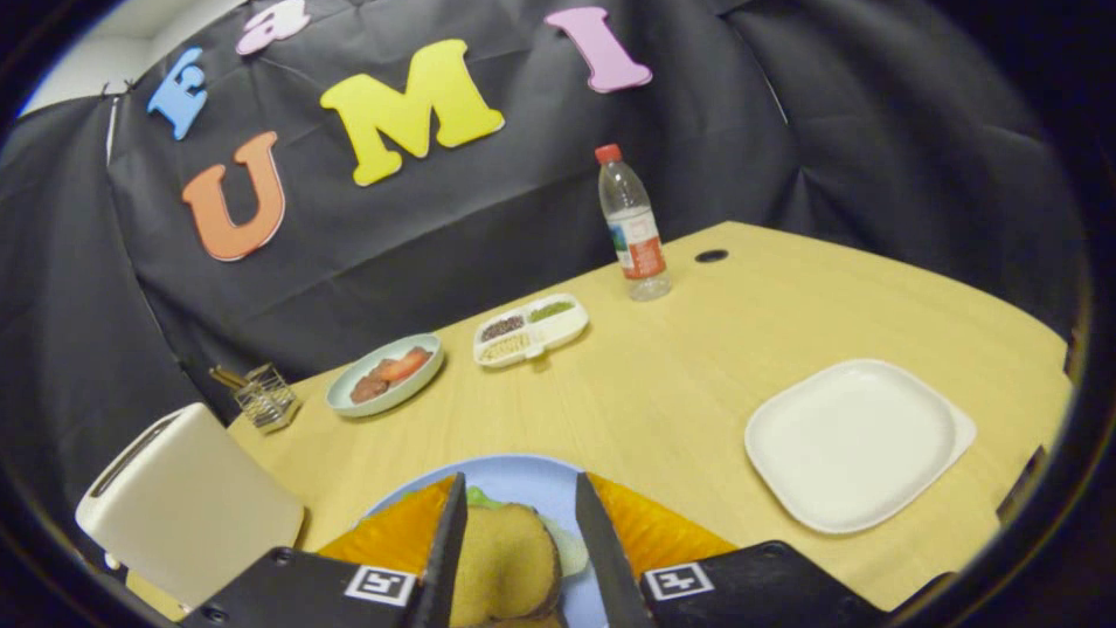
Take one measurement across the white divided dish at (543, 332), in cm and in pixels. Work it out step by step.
Physical size ≈ 17.2 cm
Opposite edges: (473, 353), (584, 309)
Size in pixels = sqrt((584 - 473)^2 + (353 - 309)^2) = 119 px
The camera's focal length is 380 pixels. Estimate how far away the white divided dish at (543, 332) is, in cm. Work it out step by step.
Depth = focal length * physical size / size in pixels = 380 * 17.2 / 119 = 54.9 cm
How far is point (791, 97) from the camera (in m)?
0.587
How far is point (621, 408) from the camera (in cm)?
32.5
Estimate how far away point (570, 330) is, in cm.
49.0
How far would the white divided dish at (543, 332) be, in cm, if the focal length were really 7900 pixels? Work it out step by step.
Depth = focal length * physical size / size in pixels = 7900 * 17.2 / 119 = 1141.8 cm
